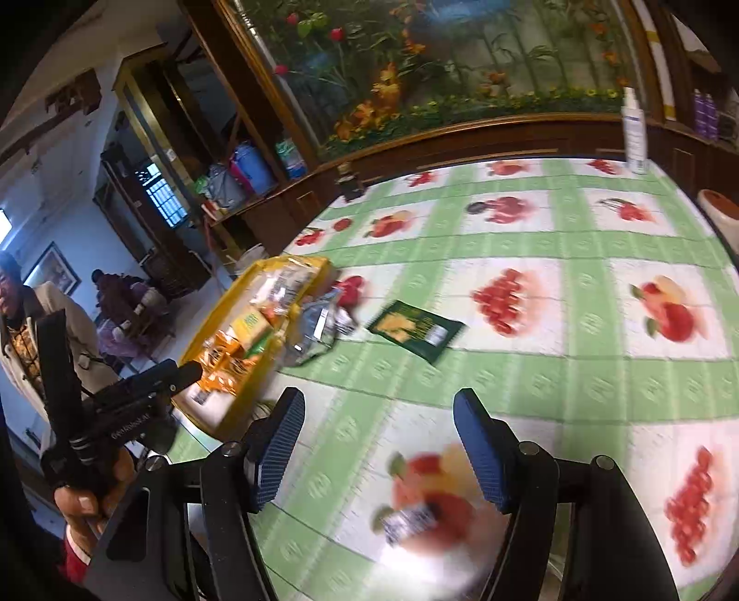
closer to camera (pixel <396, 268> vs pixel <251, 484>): pixel <251, 484>
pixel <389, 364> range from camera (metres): 0.277
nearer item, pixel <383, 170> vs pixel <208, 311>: pixel <383, 170>
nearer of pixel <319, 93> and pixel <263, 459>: pixel <263, 459>
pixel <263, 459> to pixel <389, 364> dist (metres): 0.209
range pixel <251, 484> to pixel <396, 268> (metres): 0.343
